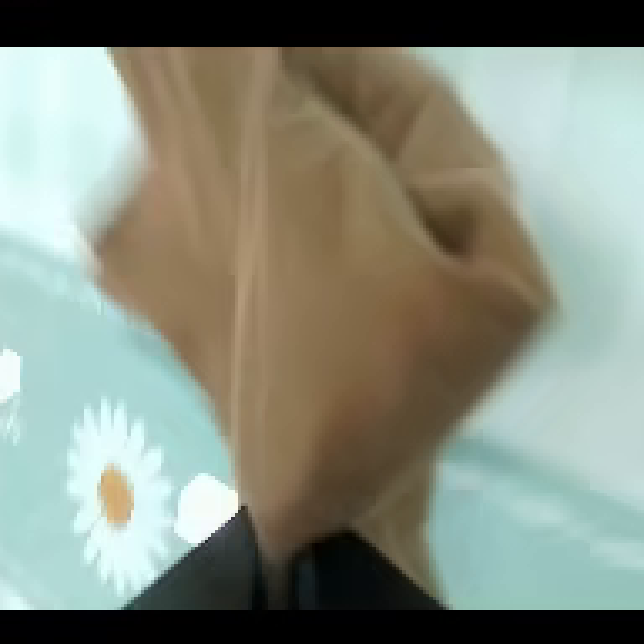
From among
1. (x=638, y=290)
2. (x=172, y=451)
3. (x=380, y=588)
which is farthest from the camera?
(x=172, y=451)

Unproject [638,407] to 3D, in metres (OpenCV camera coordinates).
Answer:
(0.105, 0.029, 0.261)

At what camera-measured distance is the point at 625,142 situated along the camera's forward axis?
0.253m

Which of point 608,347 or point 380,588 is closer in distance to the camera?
point 380,588

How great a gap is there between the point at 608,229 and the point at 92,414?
36.0 cm

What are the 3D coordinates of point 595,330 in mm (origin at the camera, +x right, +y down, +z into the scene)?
(92, 3, 267)

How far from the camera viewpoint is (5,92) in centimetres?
54.4

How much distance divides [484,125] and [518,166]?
21 millimetres

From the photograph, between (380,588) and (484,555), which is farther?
(484,555)

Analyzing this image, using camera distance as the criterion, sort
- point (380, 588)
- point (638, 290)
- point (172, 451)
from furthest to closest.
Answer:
point (172, 451)
point (638, 290)
point (380, 588)

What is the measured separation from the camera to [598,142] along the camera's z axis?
25.8 centimetres

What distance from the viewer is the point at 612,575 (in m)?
0.273

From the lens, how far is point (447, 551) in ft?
1.042

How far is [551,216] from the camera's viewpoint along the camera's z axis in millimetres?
273

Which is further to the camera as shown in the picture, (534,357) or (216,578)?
(534,357)

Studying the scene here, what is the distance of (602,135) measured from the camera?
0.257 meters

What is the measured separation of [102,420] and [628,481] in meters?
0.341

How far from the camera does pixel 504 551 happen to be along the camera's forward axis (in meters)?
0.300

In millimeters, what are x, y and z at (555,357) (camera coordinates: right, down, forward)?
(83, 13, 279)

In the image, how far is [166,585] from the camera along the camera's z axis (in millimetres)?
135

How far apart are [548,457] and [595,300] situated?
6.0 centimetres

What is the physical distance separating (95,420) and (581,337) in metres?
0.339

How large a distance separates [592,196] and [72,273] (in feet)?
1.155
